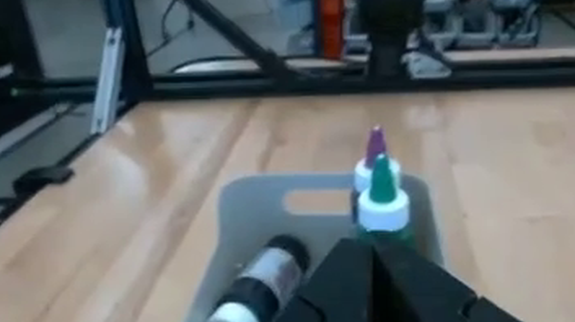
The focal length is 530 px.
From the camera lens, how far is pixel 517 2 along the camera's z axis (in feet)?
6.856

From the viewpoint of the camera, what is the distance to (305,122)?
0.655 m

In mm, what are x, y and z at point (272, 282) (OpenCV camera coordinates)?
(-9, 74, 326)

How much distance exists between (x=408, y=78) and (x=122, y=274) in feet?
1.495

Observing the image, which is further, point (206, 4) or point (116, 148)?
point (206, 4)

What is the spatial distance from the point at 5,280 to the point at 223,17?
42.8 centimetres

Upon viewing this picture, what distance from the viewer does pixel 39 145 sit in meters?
2.897

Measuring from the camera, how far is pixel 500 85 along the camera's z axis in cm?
69.1

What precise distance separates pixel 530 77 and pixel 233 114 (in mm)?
397

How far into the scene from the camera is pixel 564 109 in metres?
0.611

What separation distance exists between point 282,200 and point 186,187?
193mm

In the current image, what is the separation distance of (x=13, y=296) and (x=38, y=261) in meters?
0.044

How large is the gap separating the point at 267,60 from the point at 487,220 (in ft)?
1.332

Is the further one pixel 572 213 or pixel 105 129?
pixel 105 129

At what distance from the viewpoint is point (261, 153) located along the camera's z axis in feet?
1.940

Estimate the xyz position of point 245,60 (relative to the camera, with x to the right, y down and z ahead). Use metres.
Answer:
(-0.068, -0.164, 0.871)

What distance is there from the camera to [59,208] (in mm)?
526

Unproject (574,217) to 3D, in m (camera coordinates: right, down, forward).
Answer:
(0.236, 0.046, 0.420)

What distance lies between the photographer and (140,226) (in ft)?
1.581

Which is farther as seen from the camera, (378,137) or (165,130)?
(165,130)

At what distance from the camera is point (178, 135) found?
660 millimetres

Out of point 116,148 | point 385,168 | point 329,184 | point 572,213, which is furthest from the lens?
point 116,148

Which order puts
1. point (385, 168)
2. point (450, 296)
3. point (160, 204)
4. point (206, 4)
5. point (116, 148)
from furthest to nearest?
point (206, 4)
point (116, 148)
point (160, 204)
point (385, 168)
point (450, 296)
